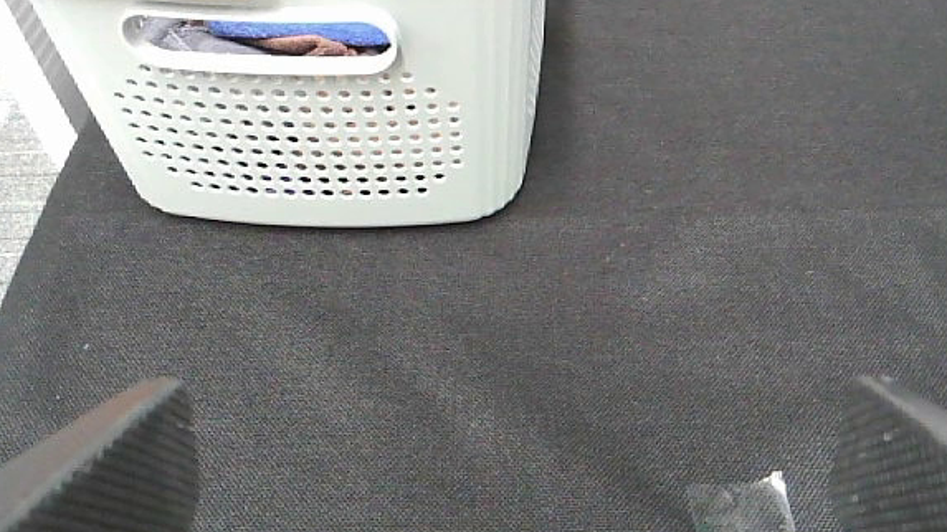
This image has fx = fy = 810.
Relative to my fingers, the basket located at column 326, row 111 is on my left.
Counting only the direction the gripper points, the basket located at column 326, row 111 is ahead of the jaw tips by 0.29 metres.
